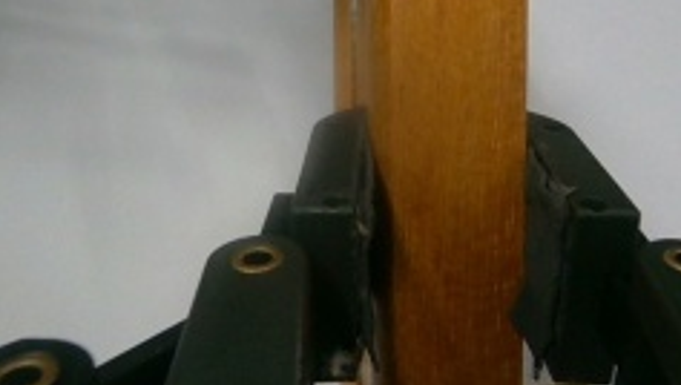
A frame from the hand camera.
Am I right that point (383,93) is closer to the camera than point (553,113), or not? Yes
camera to point (113,136) longer than camera to point (607,214)? Yes
Which is further off, point (228,294) or point (670,188)? Reply in plain English. I'd go with point (670,188).
What depth would a depth sensor at the camera report for point (257,12) (mm)? Reply in plain English. Point (257,12) sits about 327 millimetres away.
Distance of point (228,294) relative to point (113,136) (mm)? Reply in plain English. Around 230 millimetres.
